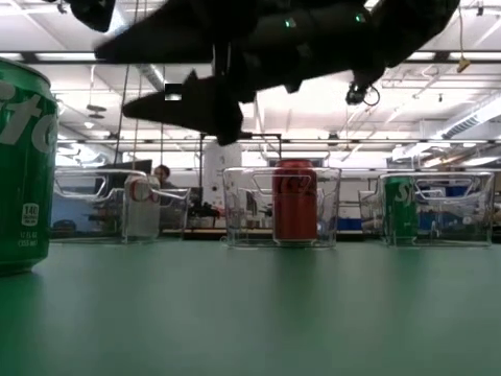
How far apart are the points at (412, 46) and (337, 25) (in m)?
0.078
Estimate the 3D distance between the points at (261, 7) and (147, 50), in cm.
10.2
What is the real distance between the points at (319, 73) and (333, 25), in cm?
3.8
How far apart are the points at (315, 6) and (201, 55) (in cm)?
11.2
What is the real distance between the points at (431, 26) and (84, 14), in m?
0.347
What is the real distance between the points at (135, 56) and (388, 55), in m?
0.203
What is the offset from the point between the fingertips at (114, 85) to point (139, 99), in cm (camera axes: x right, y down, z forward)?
0.6, 0.2, 3.5
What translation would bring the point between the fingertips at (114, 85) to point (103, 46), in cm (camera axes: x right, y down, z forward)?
0.8, -1.4, -3.4
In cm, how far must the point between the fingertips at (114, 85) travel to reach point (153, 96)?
4.3
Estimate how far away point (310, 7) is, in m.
0.266
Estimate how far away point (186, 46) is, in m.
0.207
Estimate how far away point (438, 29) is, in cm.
27.7
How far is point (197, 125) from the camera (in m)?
0.300
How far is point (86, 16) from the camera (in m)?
0.368
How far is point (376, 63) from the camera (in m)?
0.278
